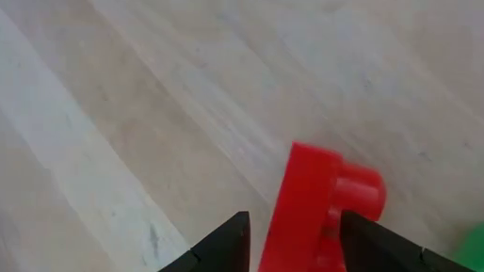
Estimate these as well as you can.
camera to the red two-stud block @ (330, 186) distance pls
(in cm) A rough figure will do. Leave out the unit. 11
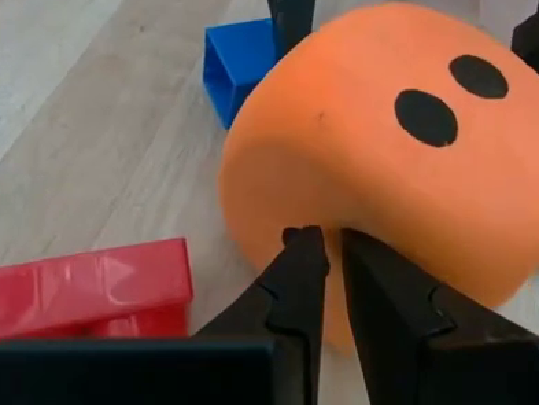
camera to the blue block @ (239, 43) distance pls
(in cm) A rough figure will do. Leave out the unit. 17
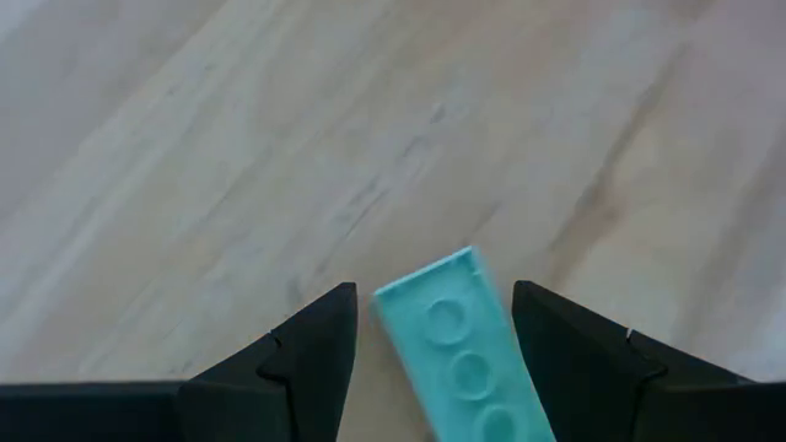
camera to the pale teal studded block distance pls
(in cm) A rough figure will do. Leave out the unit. 12
